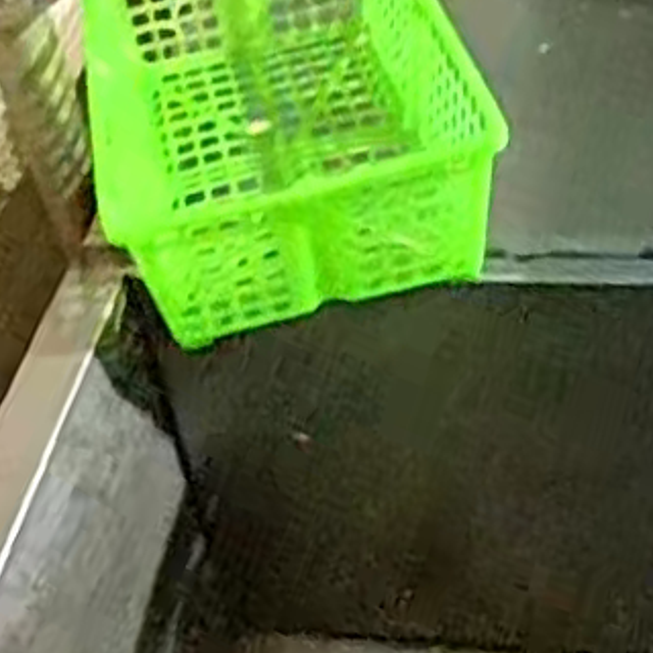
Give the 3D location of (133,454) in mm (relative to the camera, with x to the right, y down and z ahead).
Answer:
(-122, 80, 729)

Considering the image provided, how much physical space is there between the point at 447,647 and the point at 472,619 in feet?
0.103

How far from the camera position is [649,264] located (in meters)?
0.660

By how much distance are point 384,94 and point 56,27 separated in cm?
22.9

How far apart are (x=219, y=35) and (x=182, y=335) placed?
1.007ft

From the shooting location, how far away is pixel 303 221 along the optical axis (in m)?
0.612

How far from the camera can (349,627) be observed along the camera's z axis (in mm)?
914

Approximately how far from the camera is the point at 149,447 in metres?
0.760

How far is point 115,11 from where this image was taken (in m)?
0.829

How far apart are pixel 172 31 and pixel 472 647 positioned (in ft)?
1.713

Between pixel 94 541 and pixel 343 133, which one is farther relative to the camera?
pixel 343 133

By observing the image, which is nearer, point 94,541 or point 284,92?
point 94,541

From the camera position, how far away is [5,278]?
98.6 cm

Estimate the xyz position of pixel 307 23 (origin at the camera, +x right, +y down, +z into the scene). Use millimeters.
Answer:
(-15, -229, 863)

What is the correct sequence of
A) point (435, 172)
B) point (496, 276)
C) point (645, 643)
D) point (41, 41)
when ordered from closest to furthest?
point (435, 172)
point (496, 276)
point (41, 41)
point (645, 643)

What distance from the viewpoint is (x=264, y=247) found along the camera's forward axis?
0.623 metres

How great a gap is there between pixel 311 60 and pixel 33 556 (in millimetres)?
425

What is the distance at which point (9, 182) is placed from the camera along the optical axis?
987 mm

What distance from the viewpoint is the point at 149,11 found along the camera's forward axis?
838 mm

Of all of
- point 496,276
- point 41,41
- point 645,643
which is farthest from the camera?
point 645,643

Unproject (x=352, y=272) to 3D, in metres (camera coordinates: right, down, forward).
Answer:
(0.014, -0.030, 0.644)

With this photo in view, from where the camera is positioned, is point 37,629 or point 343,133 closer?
point 37,629

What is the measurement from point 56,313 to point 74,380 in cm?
6.9
